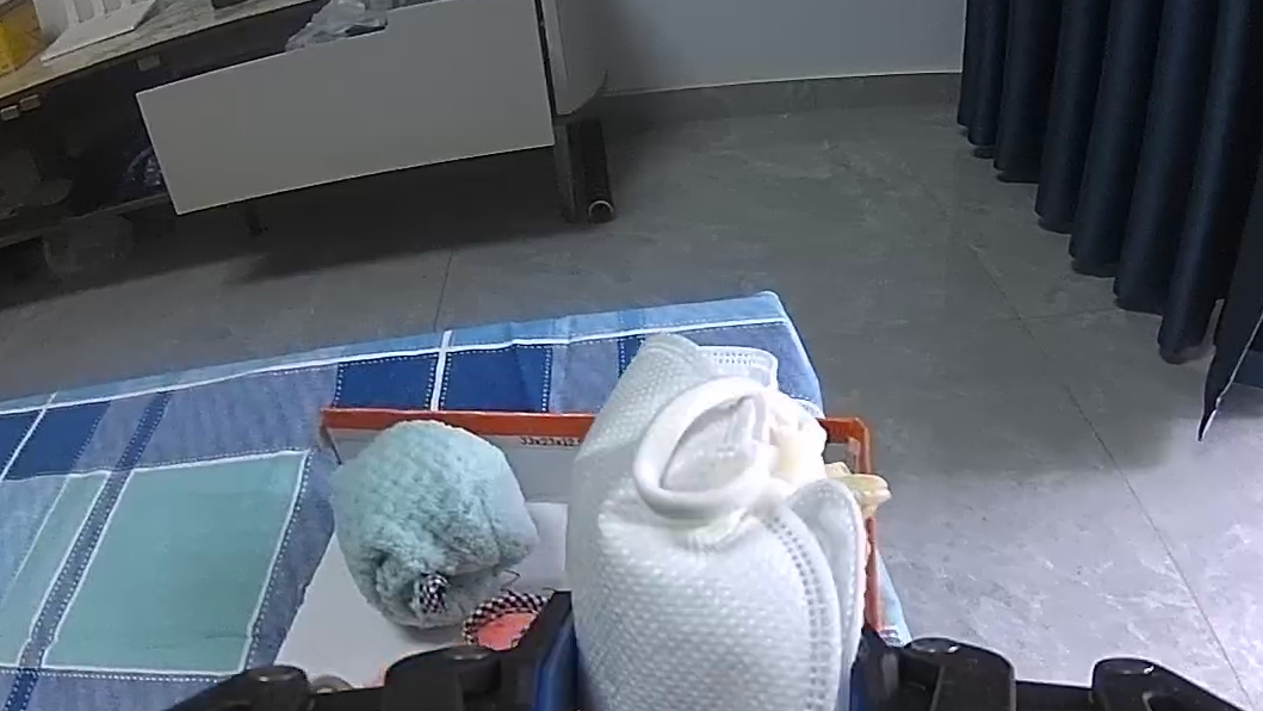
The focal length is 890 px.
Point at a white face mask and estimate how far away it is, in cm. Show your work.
Position in the image: (714, 550)
Endpoints: (574, 594), (862, 594)
Apparent size = 862 - 574 = 288 px
Real size: about 3.6 cm
Distance = focal length * real size / apparent size = 890 * 3.6 / 288 = 11.1 cm
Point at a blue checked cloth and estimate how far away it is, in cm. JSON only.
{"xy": [78, 561], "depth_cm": 36.3}
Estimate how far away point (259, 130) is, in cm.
111.3
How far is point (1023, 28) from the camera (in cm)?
124.0
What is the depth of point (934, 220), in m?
1.351
